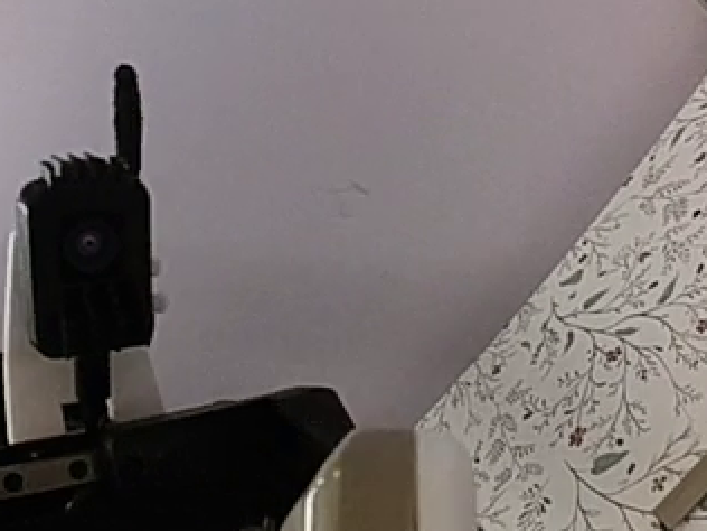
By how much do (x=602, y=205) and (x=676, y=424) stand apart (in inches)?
15.55

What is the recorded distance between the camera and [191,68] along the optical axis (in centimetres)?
73.6

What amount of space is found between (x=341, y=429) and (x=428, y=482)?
0.449 ft

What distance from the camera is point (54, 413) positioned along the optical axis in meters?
0.209

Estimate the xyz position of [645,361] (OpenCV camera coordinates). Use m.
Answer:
(0.218, 0.076, 0.544)

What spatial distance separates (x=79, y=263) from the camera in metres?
0.193

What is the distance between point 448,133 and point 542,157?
10.9cm

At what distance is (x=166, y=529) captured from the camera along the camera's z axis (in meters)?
0.211

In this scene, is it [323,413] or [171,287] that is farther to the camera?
[171,287]

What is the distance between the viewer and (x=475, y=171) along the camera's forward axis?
796 mm

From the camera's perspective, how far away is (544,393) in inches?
25.03

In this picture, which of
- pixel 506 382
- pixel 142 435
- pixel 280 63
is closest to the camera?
pixel 142 435

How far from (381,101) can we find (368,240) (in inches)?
5.68

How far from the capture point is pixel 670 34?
79.4 centimetres

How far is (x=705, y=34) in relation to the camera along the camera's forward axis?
31.48 inches

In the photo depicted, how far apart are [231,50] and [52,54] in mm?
186

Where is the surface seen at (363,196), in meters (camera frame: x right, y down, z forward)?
(0.010, -0.072, 0.786)

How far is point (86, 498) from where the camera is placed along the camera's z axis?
203 mm

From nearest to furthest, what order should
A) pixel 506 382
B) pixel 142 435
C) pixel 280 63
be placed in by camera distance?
pixel 142 435 < pixel 506 382 < pixel 280 63

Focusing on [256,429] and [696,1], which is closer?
[256,429]

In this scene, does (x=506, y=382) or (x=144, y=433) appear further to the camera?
(x=506, y=382)

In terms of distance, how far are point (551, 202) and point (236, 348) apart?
37.3 cm

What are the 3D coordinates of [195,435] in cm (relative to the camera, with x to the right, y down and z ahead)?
(-4.5, 5.0, 21.6)
